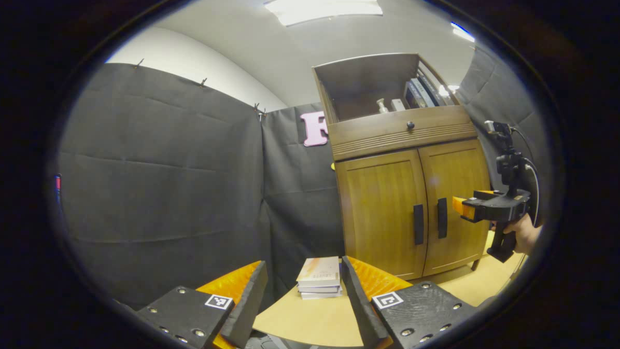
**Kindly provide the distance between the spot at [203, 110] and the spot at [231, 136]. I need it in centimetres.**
About 31.4 centimetres.

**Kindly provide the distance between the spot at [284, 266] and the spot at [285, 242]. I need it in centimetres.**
About 23.9 centimetres.

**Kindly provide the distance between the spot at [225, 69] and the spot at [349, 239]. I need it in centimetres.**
About 254.5 centimetres.

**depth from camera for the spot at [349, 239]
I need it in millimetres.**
About 549 millimetres.

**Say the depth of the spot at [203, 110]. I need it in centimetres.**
About 91.0 centimetres.

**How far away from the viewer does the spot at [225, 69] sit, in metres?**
About 1.617 metres.

